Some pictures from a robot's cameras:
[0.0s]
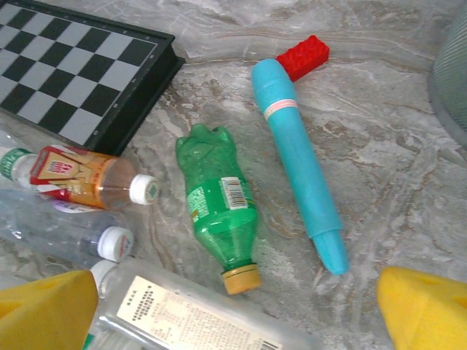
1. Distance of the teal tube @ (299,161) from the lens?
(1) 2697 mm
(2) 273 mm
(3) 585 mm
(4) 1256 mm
(2)
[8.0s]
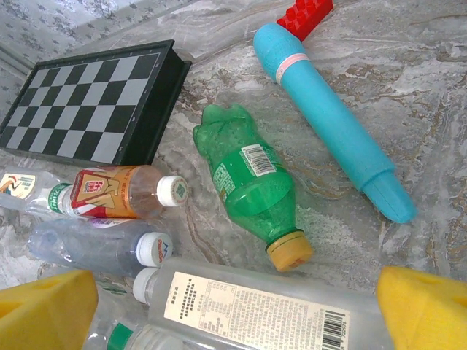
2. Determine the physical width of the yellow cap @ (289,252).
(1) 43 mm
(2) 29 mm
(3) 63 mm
(2)
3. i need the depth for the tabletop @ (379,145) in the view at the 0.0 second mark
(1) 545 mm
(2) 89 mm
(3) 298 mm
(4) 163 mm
(3)
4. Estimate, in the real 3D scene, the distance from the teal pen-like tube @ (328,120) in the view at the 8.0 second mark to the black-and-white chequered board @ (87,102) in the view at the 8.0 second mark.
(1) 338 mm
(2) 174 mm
(1)
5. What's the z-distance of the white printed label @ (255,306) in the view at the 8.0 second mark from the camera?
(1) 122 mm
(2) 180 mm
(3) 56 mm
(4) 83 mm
(2)
